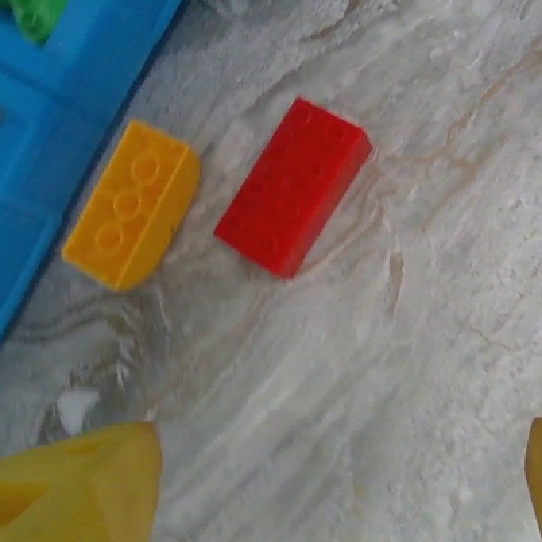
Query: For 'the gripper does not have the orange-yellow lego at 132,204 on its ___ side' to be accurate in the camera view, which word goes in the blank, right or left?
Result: Right.
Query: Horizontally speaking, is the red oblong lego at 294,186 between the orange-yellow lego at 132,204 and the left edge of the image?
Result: No.
